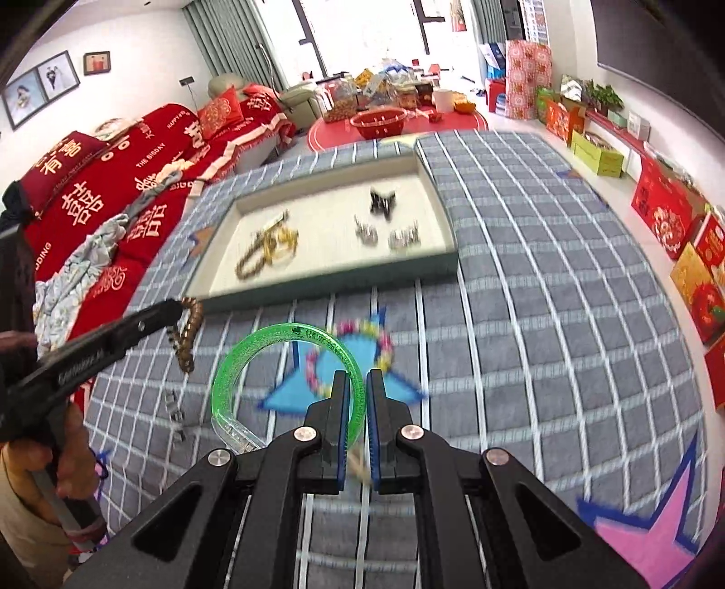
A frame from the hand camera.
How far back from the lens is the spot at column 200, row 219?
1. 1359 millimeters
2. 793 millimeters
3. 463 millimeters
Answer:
3
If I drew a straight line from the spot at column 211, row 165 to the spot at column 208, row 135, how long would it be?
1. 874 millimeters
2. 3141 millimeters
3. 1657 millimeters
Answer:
1
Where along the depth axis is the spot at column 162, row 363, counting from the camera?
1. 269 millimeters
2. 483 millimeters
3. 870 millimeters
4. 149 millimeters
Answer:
1
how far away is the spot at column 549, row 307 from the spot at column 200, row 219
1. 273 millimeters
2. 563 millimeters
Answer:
2
